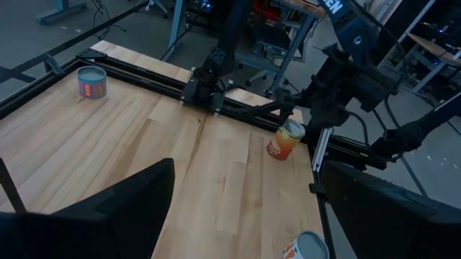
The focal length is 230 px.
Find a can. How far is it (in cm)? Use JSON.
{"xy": [290, 133], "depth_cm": 59.6}
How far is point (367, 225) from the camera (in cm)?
7.9
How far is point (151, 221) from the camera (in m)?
0.082
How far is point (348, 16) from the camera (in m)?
0.415
